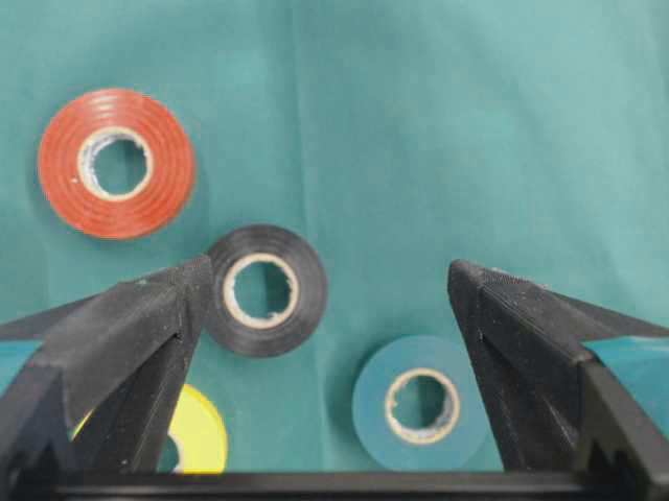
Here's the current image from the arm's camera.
The real-world distance between the teal tape at pixel (420,402) and the black tape at pixel (266,290) is approximately 4 inches.
The real-world distance between the red tape at pixel (116,163) and the spot at pixel (62,379) is approximately 11 inches.
The real-world distance between the spot at pixel (117,241) and the spot at pixel (20,478) is approximately 11 inches.
The real-world distance between the spot at pixel (244,388) and the spot at pixel (101,416) is approximately 9 inches.
Relative to the camera, the red tape at pixel (116,163) sits at a depth of 14 inches.
